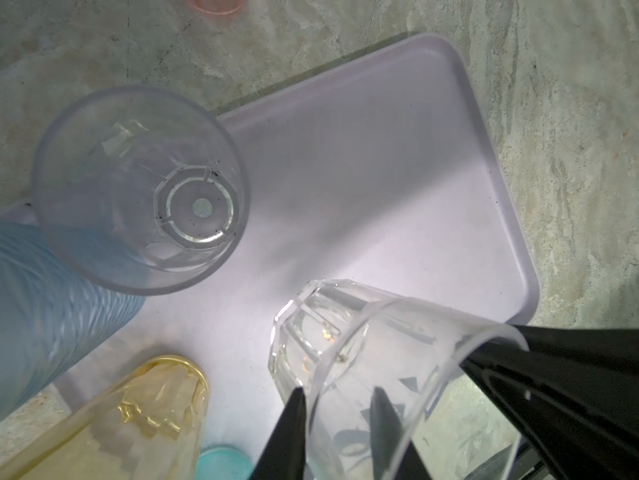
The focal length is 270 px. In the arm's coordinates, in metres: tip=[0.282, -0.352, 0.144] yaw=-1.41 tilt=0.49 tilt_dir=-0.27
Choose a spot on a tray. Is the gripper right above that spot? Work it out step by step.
Tray: pixel (383, 205)
Spot straight below the gripper: (298, 309)
Offset right in the picture ≈ 0.073 m
Offset up in the picture ≈ 0.080 m
Picture right, in the arm's axes = (cos(yaw), sin(yaw)) = (cos(-1.41), sin(-1.41)) = (0.160, -0.987)
Picture up, in the arm's axes = (-sin(yaw), cos(yaw)) = (0.987, 0.160)
Move = offset right * picture right + offset up * picture up = 0.073 * (0.160, -0.987) + 0.080 * (0.987, 0.160) = (0.091, -0.059) m
New position = tip + move = (0.282, -0.352) + (0.091, -0.059) = (0.373, -0.411) m
Length of the move = sqrt(0.091^2 + (-0.059)^2) = 0.108 m
Lined up (within 0.02 m)? 0.108 >= 0.02, so no
